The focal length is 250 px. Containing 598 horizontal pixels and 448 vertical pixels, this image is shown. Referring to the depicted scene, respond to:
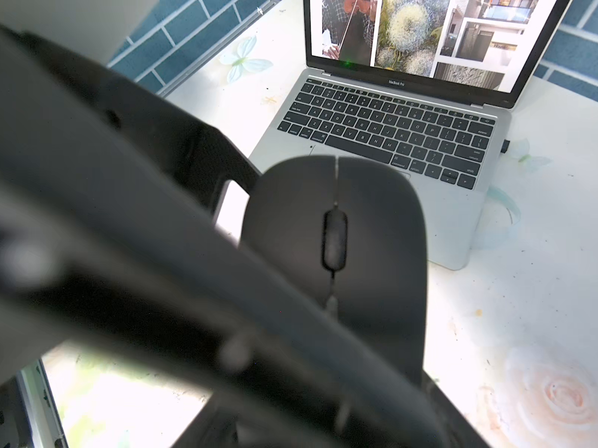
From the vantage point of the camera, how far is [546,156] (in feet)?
0.921

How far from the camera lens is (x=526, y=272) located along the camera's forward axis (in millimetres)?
240

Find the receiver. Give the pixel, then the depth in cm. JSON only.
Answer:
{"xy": [505, 145], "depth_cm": 29.4}

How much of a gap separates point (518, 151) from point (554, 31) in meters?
0.114

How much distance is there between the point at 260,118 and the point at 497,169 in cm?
34.1

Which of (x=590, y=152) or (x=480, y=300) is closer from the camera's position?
(x=480, y=300)

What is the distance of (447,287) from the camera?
25.3 cm

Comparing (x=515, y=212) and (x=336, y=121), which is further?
(x=336, y=121)

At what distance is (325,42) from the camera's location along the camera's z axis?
400 millimetres

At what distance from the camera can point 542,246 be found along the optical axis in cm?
24.6

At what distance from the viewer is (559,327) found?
21.7 centimetres

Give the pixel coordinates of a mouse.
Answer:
(336, 240)

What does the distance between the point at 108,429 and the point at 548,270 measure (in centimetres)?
49.4

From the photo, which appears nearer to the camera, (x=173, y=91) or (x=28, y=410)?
(x=28, y=410)

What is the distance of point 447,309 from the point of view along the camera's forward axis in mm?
245

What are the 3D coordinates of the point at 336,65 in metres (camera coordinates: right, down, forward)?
(0.062, -0.239, 0.411)

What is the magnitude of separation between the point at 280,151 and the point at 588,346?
0.392 metres

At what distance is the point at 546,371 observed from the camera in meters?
0.207

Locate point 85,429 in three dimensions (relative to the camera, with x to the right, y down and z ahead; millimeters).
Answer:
(-237, 213, 294)

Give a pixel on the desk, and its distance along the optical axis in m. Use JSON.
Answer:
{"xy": [577, 271], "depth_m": 0.230}

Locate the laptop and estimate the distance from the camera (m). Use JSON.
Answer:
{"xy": [455, 233], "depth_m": 0.267}
